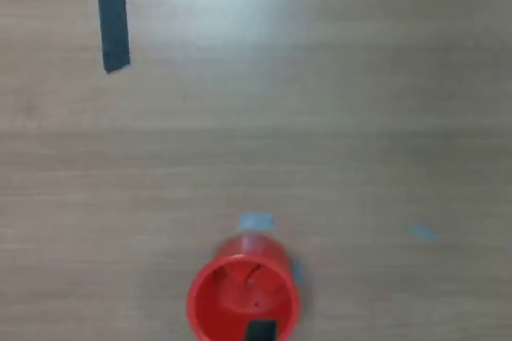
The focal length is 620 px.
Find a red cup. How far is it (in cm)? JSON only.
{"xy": [246, 285], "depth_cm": 59.9}
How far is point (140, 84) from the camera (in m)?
0.568
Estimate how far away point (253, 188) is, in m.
0.590
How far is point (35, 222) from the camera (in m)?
0.589
